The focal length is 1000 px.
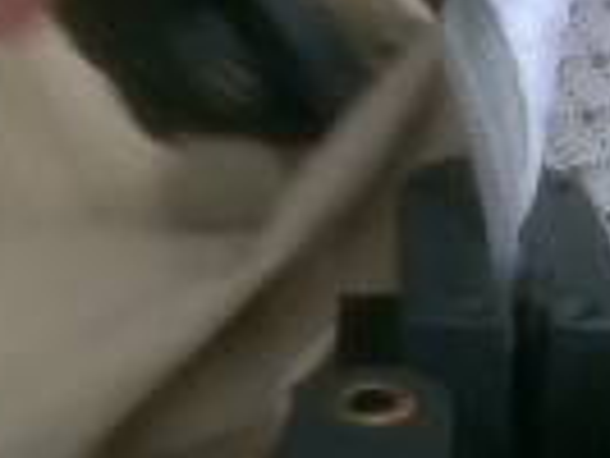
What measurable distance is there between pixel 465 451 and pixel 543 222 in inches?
1.00

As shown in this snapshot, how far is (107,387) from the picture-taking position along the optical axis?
0.696ft

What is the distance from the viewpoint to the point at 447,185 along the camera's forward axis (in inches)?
4.16

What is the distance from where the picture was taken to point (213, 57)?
14.5 cm

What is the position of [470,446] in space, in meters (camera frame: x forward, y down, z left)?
(0.079, 0.017, -0.013)

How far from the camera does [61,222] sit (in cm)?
22.6

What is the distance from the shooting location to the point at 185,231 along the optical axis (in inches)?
8.93

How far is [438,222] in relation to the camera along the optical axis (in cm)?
9.4

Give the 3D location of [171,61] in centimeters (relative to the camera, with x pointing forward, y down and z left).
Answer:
(14.4, -2.4, 1.9)

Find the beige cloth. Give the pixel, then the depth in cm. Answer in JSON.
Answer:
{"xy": [16, 327], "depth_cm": 21.7}

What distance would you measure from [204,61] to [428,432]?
0.291 feet

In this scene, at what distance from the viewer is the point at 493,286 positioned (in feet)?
0.275

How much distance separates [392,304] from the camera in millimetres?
87
